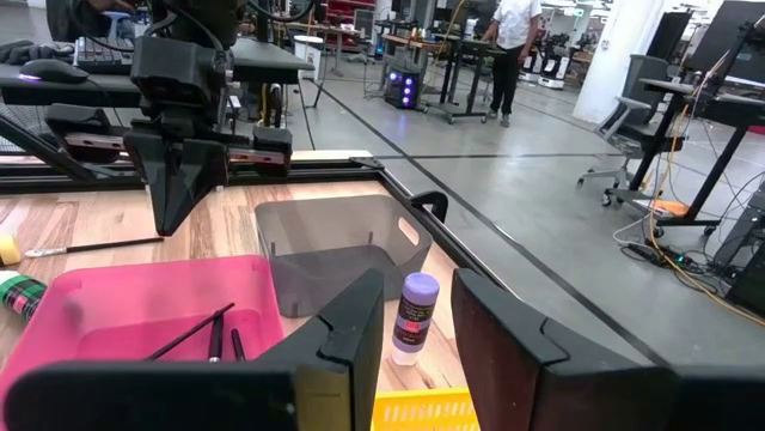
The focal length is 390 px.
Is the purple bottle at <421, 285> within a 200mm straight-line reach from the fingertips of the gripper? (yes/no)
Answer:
No.
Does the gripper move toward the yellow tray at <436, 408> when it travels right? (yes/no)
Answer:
Yes.
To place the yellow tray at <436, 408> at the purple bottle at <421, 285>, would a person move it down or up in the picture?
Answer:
Up.
